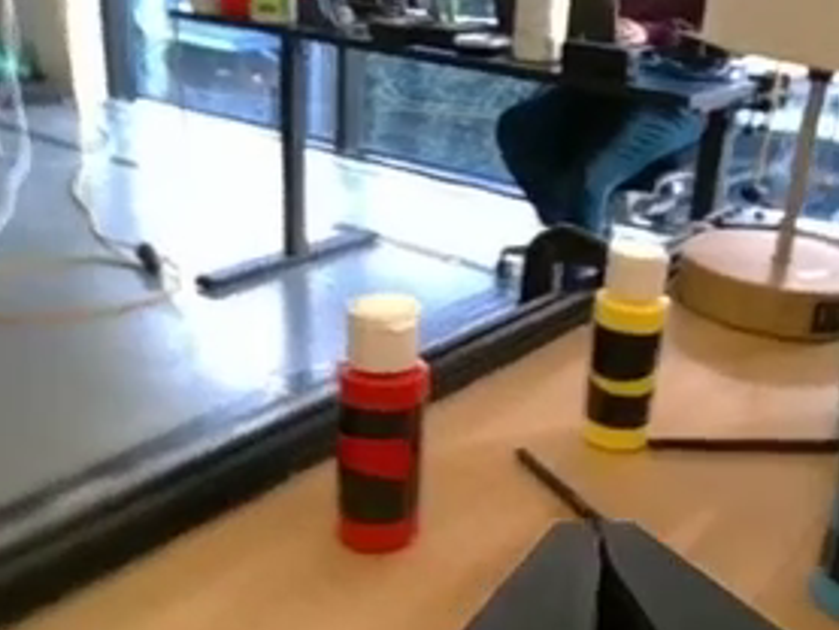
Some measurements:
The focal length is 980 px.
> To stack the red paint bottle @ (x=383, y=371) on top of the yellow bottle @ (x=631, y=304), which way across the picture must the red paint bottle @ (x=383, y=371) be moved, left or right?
right
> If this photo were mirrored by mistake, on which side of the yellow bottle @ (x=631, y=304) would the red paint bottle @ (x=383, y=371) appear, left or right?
right
